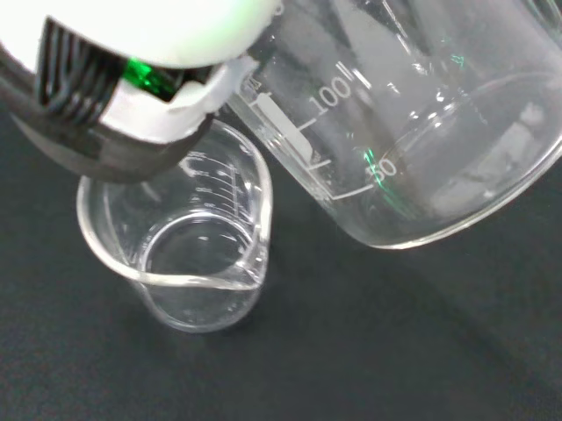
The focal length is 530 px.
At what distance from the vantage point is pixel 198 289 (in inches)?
10.81

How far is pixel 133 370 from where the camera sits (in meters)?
0.26

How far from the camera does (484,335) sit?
0.27m

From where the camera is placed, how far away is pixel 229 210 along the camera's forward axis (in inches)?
11.24

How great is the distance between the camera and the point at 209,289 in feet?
0.90

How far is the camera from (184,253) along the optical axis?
0.28 m

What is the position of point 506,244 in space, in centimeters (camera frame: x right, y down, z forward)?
(12.2, 1.8, 29.6)

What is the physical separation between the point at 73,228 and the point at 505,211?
23.7 cm

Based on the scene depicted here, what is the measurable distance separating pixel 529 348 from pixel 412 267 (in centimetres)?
6.9

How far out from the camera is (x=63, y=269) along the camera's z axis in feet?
0.91

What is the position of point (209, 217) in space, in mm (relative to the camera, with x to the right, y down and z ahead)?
(-40, 3, 288)

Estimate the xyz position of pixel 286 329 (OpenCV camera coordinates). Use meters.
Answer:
(0.002, 0.060, 0.270)

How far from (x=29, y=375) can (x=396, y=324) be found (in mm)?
179

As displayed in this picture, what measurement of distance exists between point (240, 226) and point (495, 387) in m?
0.15

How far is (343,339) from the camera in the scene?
0.27 meters

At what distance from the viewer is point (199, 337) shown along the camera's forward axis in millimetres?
266

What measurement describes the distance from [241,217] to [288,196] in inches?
1.23

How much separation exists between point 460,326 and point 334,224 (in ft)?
0.27
